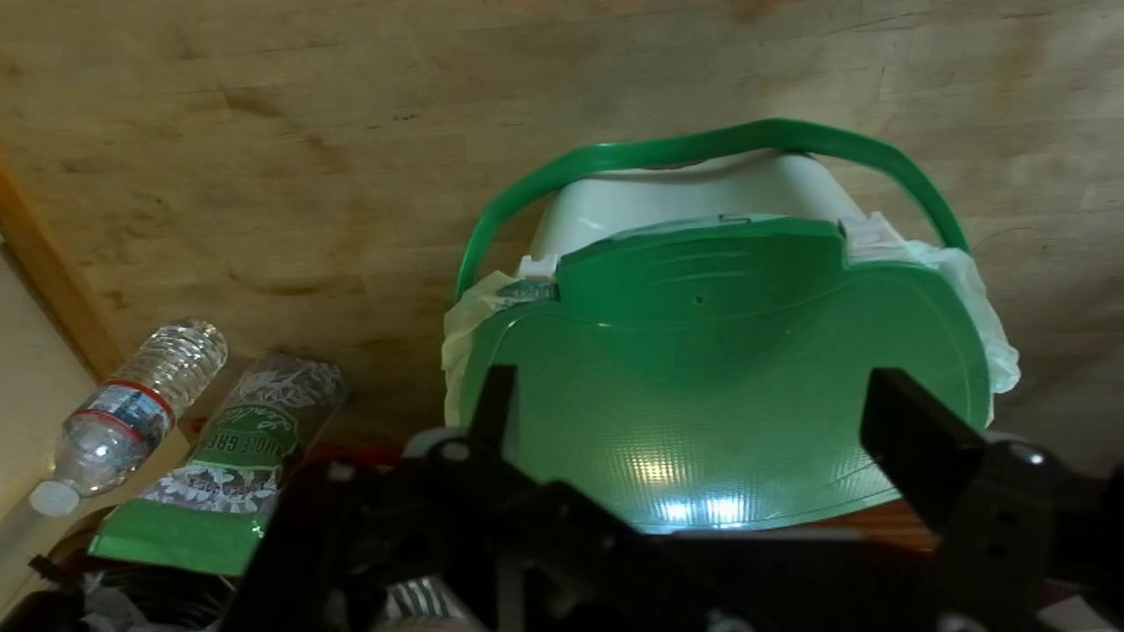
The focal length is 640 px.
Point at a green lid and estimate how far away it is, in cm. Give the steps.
Pixel: (725, 377)
Opposite edges: (461, 411), (982, 347)
Apparent span = sqrt((982 - 461)^2 + (411 - 347)^2) = 525 px
Actual span: about 23.2 cm
Depth = focal length * actual span / apparent span = 640 * 23.2 / 525 = 28.3 cm
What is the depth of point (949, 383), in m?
0.29
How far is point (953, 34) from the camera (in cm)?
41.6
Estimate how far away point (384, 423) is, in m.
0.67
